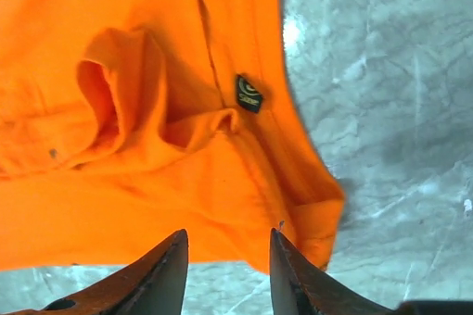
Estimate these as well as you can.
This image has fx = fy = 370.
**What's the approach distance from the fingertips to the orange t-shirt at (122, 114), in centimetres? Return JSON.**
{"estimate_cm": 6.2}

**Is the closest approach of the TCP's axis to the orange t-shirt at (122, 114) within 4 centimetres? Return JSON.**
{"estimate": false}

